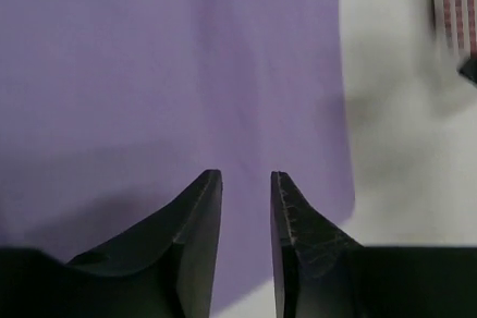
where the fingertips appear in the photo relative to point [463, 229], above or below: Above.
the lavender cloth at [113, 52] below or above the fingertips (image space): Above.
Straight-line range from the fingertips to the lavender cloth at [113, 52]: 11.2 centimeters.
